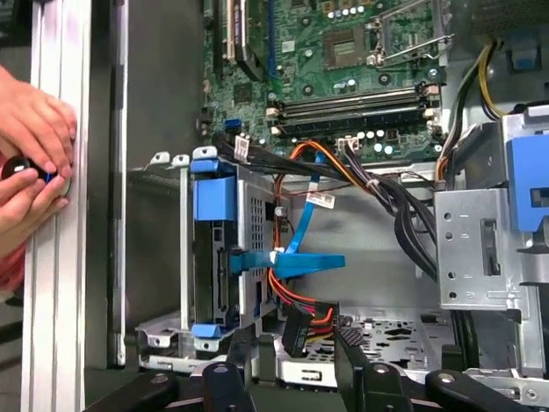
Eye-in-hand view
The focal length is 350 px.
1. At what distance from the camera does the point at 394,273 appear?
0.338 m
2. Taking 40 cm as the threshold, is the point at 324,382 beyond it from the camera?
no
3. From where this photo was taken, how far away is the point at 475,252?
0.175 m
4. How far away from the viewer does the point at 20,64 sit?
1.537 m
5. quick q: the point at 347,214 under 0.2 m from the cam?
no
